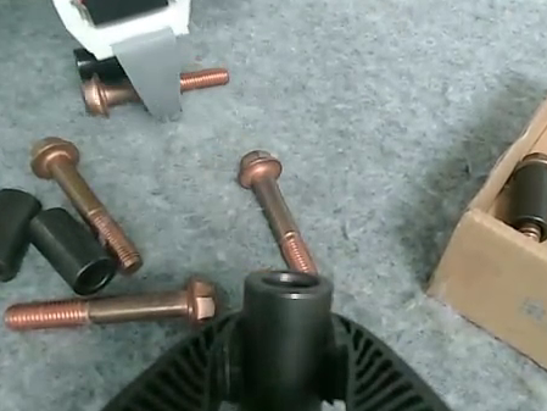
Tell me the distance from the viewpoint to the point at 176,211.
Options: 9.4 inches | 18.0 inches

9.4 inches

Find the depth of the point at 267,201.
Options: 9.3 inches | 38.6 inches | 18.9 inches | 78.8 inches

9.3 inches

If I'm looking through this camera, how far away is the point at 52,182?
Options: 9.7 inches | 6.6 inches

9.7 inches

